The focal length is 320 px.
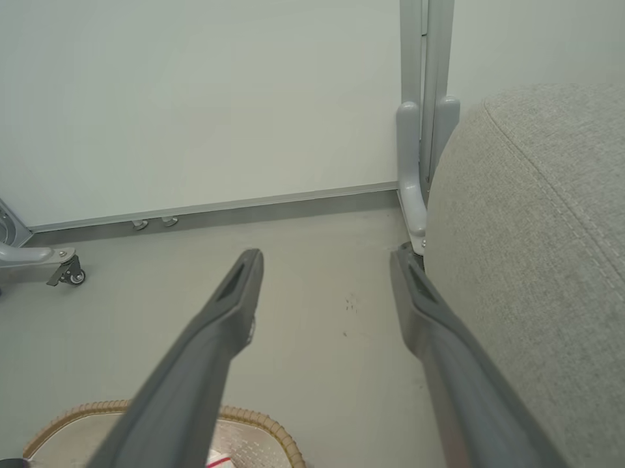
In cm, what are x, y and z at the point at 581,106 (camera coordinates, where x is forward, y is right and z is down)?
(21.7, 19.0, -9.0)

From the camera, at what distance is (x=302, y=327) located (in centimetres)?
53.1

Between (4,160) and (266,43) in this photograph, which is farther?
(4,160)

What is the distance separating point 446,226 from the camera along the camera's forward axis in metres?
0.304

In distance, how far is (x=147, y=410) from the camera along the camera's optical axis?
0.196ft

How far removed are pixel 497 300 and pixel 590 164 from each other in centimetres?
9.6

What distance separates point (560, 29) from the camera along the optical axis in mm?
477

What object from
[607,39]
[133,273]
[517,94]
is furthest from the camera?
[133,273]

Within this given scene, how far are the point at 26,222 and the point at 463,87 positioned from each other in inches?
41.77

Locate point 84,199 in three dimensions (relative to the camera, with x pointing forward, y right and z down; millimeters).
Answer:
(749, -543, -81)

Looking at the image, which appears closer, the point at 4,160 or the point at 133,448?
the point at 133,448

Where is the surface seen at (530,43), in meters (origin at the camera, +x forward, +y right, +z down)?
(0.492, 0.349, -0.305)

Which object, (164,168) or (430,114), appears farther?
(164,168)

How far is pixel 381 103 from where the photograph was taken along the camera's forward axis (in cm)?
57.1

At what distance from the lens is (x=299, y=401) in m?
0.443

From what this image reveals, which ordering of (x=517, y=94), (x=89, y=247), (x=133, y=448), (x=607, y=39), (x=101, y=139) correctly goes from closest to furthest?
(x=133, y=448)
(x=517, y=94)
(x=607, y=39)
(x=101, y=139)
(x=89, y=247)

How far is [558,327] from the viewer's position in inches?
5.92

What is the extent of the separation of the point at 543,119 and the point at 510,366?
177 mm

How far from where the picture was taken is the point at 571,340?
14.3cm

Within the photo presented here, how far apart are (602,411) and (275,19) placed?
0.583 meters

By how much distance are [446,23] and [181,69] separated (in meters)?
0.443

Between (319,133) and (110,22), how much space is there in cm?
39.4

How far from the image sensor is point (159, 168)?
2.242ft
